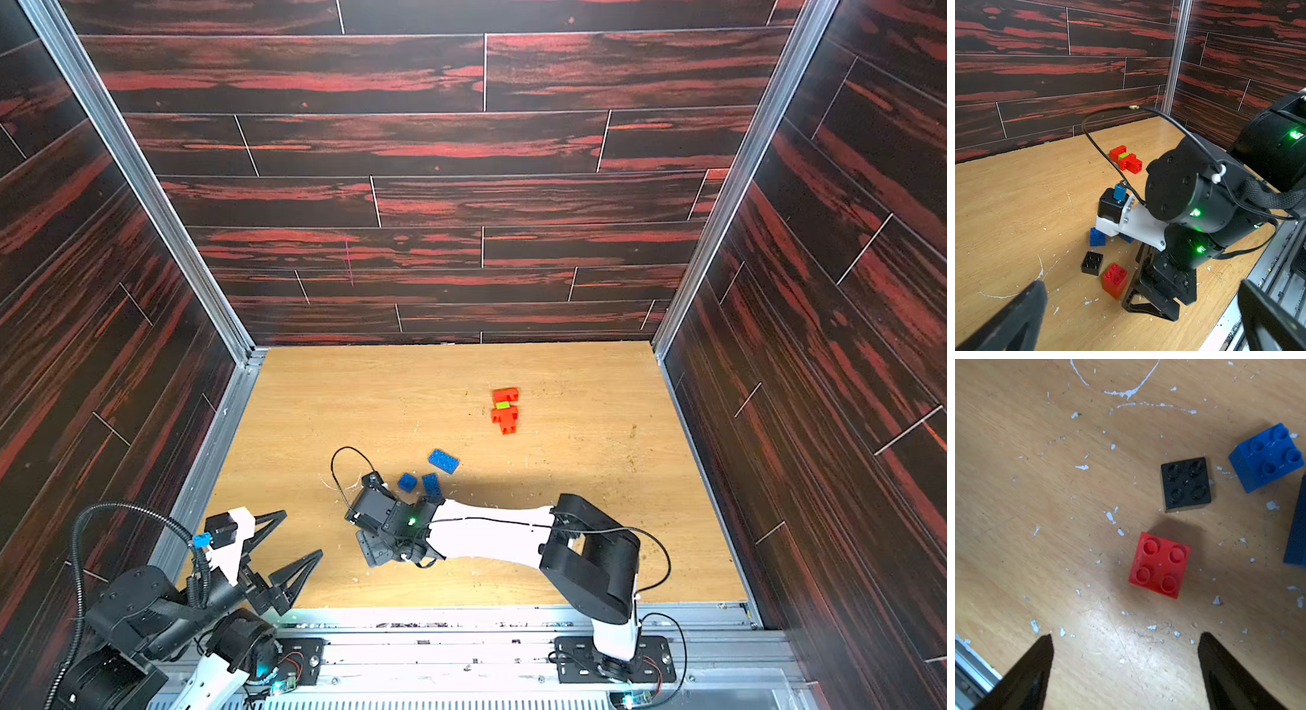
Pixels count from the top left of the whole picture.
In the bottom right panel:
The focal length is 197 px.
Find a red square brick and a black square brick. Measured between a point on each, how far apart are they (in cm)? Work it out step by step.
Red square brick: at (1159, 565), depth ≈ 12.0 cm
Black square brick: at (1185, 483), depth ≈ 13.8 cm
Difference in the image plane ≈ 5.5 cm
Depth difference = 13.8 - 12.0 = 1.8 cm
Total distance = √(difference in the image plane² + depth difference²) = √(5.5² + 1.8²) = 5.8 cm
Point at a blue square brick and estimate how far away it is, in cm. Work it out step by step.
Pixel: (1266, 458)
Opposite edges: (1255, 436), (1277, 479)
Size in the image = √((1277 - 1255)² + (479 - 436)²) = 48 px
Real size ≈ 3.1 cm
Depth = focal length × real size / size in the image = 197 × 3.1 / 48 = 12.7 cm
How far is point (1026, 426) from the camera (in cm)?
18.1
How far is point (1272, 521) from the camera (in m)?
0.148
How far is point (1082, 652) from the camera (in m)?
0.162
